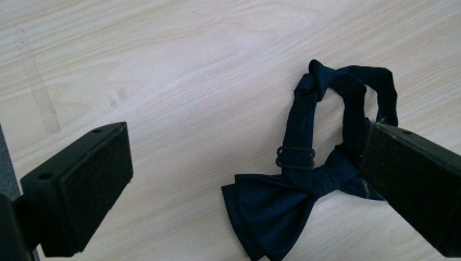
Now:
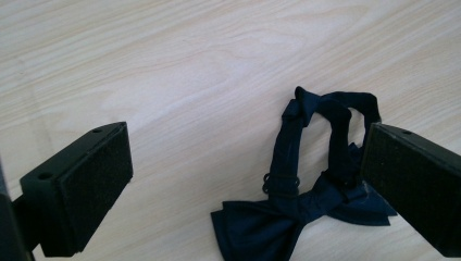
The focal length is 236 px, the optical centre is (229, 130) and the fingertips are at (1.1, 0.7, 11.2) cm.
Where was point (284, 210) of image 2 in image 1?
[298, 183]
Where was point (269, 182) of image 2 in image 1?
[282, 155]
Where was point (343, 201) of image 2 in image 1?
[356, 175]
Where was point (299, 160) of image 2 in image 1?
[314, 133]
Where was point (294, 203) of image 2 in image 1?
[308, 176]
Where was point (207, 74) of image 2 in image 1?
[218, 47]
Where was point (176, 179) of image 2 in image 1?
[186, 153]
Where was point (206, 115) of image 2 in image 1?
[216, 89]
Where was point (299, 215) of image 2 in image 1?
[313, 188]
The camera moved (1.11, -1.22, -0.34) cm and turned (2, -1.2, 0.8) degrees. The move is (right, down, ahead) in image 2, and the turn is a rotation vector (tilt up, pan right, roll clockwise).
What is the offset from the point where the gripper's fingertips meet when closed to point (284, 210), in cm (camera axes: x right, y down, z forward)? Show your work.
Same point in image 1: (298, 183)
Lens distortion: small
Without the rotation = (298, 183) rotated by (-2, 1.2, -0.8) degrees = (305, 191)
Shift in x = 305 − 284 = 21 px
Pixels from centre = 305 − 229 = 76 px
Depth = (focal length × move right − pixels from centre × move ahead) ÷ shift = (236 × 1.11 − 76 × (-0.34)) ÷ 21 = (261.96 − (-25.84)) ÷ 21 = 287.8 ÷ 21 = 13.7 cm
Right of the camera = (x − centre x) × depth ÷ focal length = (284 − 229) × 13.7 ÷ 236 = 3.2 cm
Down from the camera = (y − centre y) × depth ÷ focal length = (210 − 130) × 13.7 ÷ 236 = 4.6 cm
Offset = (right, down, depth) − fingertips = (3.2, 4.6, 13.7) − (1.1, 0.7, 11.2) = (2.1, 3.9, 2.5) cm
Between the fingers? no
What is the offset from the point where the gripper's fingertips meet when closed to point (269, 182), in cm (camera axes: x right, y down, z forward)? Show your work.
Same point in image 1: (282, 155)
Lens distortion: small
Without the rotation = (282, 155) rotated by (-2, 1.2, -0.8) degrees = (288, 163)
Shift in x = 288 − 269 = 19 px
Pixels from centre = 288 − 229 = 59 px
Depth = (focal length × move right − pixels from centre × move ahead) ÷ shift = (236 × 1.11 − 59 × (-0.34)) ÷ 19 = (261.96 − (-20.06)) ÷ 19 = 282.02 ÷ 19 = 14.8 cm
Right of the camera = (x − centre x) × depth ÷ focal length = (269 − 229) × 14.8 ÷ 236 = 2.5 cm
Down from the camera = (y − centre y) × depth ÷ focal length = (182 − 130) × 14.8 ÷ 236 = 3.3 cm
Offset = (right, down, depth) − fingertips = (2.5, 3.3, 14.8) − (1.1, 0.7, 11.2) = (1.4, 2.6, 3.6) cm
Between the fingers? no
